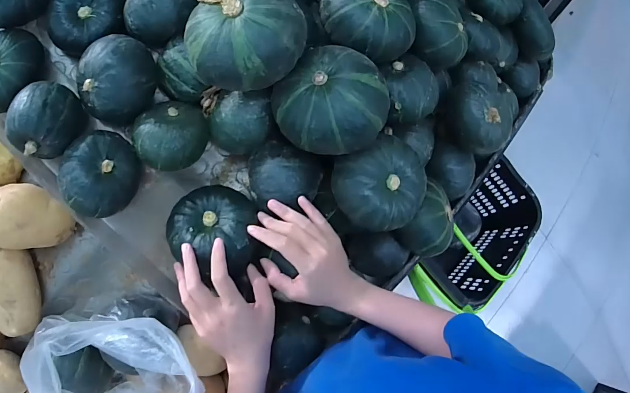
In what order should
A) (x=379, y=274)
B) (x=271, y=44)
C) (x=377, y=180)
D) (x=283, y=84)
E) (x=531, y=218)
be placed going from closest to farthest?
(x=271, y=44) → (x=283, y=84) → (x=377, y=180) → (x=379, y=274) → (x=531, y=218)

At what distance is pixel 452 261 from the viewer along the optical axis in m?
1.32

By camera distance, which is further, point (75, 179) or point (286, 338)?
point (286, 338)

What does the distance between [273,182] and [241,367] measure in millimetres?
202

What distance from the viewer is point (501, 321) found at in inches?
55.16

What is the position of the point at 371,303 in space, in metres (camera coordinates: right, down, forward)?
(0.067, 0.120, 0.388)

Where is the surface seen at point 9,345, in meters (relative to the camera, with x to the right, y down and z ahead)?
(-0.440, 0.211, 0.335)

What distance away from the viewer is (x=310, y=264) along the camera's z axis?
35.3cm

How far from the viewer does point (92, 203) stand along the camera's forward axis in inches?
11.68

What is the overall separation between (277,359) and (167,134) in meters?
0.28

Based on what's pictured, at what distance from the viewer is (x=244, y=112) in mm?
344

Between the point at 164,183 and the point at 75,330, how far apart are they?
0.21m

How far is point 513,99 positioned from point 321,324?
1.557 ft

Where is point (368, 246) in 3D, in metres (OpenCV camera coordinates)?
(0.070, 0.063, 0.452)

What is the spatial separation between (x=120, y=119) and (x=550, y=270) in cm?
193.8

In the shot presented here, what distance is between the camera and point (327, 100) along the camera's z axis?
298 millimetres

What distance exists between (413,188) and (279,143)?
0.494 feet

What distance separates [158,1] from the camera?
0.964ft

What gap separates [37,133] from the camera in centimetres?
26.7

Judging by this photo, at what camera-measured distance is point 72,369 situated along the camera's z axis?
0.30 meters

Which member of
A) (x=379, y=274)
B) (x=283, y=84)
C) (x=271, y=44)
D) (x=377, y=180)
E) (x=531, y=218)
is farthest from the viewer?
(x=531, y=218)

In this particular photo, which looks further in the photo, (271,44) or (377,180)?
(377,180)

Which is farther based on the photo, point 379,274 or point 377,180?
point 379,274
